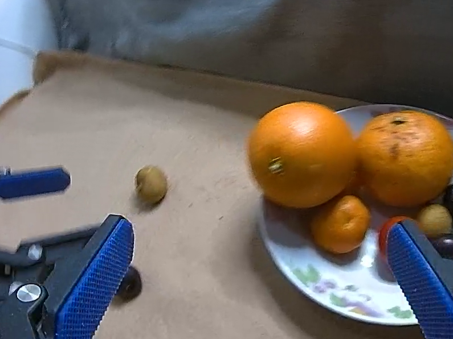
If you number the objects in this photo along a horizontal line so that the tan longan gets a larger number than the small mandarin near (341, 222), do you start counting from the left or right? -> right
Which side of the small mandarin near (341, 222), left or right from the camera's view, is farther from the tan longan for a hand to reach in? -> right
